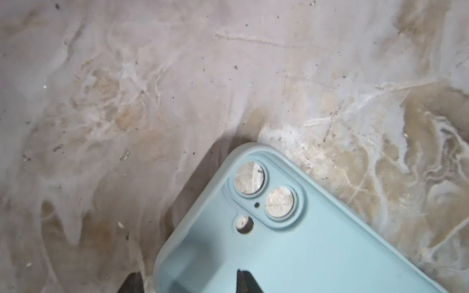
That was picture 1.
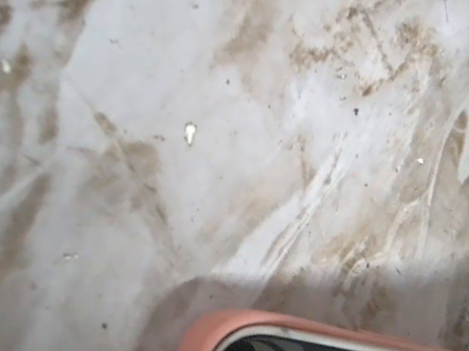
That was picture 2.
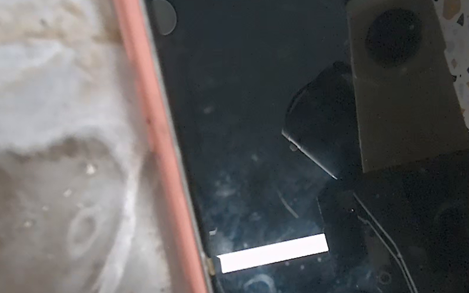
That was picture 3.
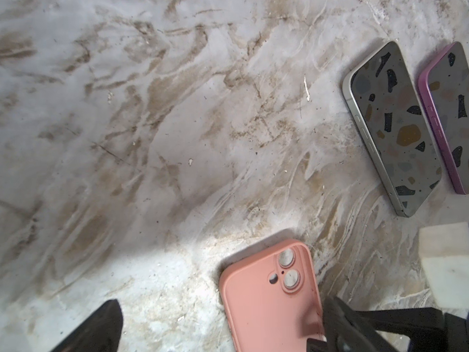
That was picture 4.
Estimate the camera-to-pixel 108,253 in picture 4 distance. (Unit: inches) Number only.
5.1

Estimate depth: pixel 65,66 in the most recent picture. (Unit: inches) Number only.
4.8

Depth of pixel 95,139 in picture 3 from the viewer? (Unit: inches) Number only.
2.9

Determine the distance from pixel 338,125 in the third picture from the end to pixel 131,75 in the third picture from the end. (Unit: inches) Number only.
2.2

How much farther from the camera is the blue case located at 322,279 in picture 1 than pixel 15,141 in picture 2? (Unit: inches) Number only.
1.6

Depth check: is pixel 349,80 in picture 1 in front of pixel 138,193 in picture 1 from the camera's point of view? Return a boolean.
false

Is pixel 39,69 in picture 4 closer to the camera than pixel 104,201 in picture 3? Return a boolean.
false

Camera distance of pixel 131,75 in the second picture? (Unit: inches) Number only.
3.9

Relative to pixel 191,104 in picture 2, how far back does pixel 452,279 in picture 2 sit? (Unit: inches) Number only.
1.6

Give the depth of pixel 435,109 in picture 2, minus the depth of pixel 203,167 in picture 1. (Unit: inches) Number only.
1.6

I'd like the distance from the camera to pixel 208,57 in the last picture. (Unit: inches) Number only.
6.1

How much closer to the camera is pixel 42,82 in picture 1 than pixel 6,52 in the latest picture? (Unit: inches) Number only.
1.0

